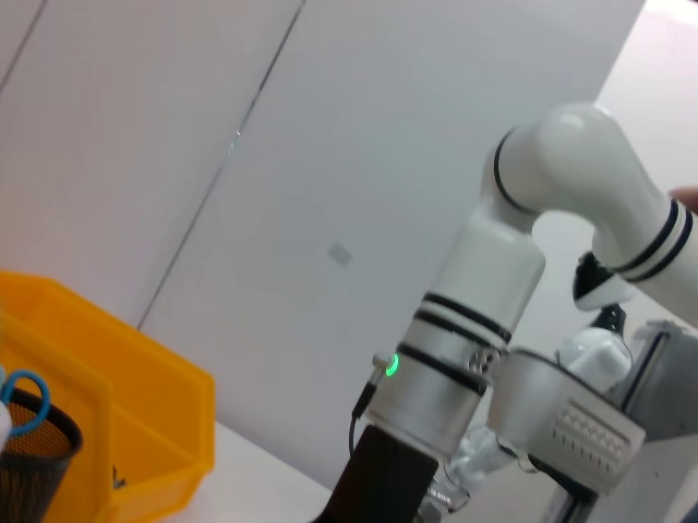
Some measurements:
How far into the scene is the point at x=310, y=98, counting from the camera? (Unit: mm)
889
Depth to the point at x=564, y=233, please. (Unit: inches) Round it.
101
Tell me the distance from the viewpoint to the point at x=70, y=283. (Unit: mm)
708
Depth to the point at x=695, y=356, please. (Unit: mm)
1895
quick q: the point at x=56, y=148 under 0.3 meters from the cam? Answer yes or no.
no
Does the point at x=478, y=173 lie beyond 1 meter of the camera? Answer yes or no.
no
